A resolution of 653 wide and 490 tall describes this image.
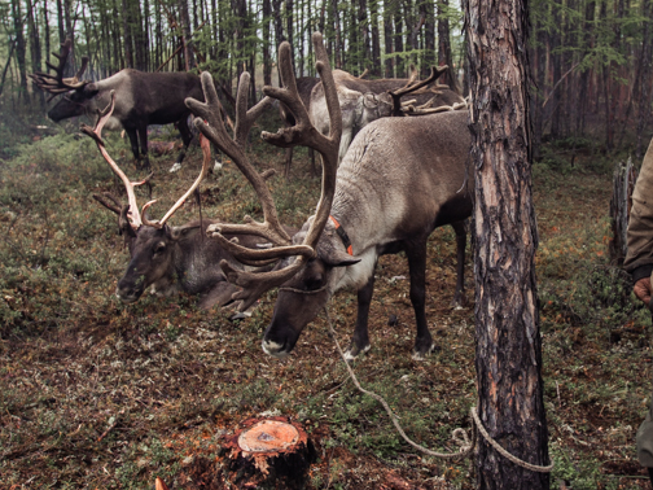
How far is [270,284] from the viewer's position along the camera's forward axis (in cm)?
399

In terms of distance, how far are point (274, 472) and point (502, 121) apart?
2.16 meters

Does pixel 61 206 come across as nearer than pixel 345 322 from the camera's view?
No

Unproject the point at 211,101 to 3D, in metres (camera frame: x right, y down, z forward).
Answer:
(-0.76, -1.04, 4.28)

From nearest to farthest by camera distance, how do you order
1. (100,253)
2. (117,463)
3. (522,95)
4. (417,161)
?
(522,95)
(117,463)
(417,161)
(100,253)

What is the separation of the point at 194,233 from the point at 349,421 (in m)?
2.78

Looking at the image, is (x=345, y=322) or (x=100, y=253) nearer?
(x=345, y=322)

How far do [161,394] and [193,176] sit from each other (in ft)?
21.3

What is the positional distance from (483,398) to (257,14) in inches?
610

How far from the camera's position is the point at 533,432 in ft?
8.18

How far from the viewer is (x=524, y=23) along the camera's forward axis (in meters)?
2.13

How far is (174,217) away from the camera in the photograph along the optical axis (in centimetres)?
726

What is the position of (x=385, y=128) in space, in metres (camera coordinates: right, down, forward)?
(0.53, -0.99, 4.83)

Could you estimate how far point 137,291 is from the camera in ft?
18.9

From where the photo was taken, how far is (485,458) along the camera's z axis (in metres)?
2.58

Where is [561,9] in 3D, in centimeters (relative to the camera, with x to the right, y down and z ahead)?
(433, -432, 964)

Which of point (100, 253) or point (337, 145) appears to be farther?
point (100, 253)

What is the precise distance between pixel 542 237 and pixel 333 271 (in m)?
4.02

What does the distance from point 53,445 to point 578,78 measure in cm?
1446

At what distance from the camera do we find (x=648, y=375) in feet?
13.4

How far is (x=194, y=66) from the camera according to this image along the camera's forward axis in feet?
49.8

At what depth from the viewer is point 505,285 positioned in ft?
7.75

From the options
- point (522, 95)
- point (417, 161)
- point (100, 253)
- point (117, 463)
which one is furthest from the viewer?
point (100, 253)
